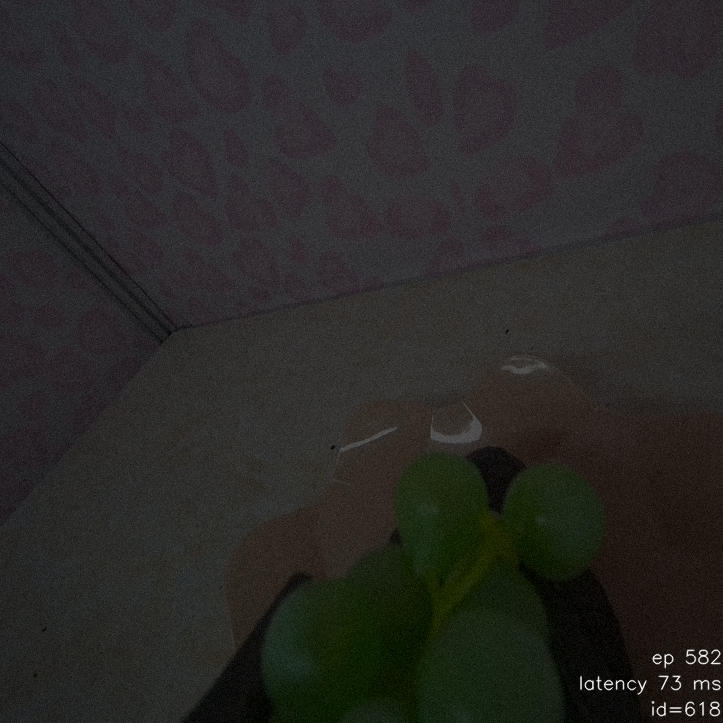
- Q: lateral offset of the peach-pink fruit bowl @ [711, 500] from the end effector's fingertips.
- Right 0.115 m
